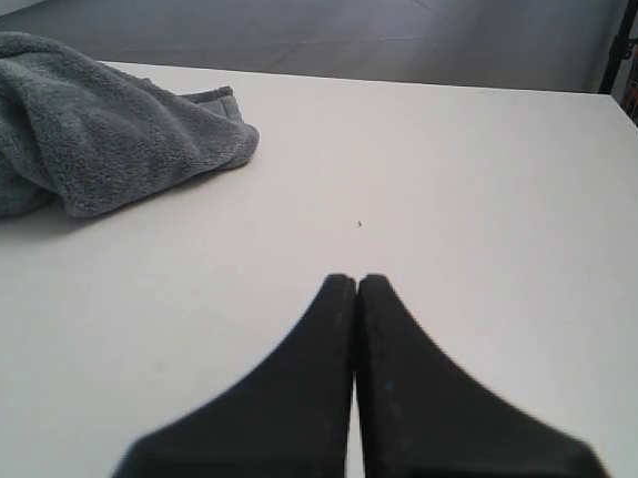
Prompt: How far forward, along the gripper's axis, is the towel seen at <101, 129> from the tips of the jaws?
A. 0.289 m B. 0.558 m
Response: A

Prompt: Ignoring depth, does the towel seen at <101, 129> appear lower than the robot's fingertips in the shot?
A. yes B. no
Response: B

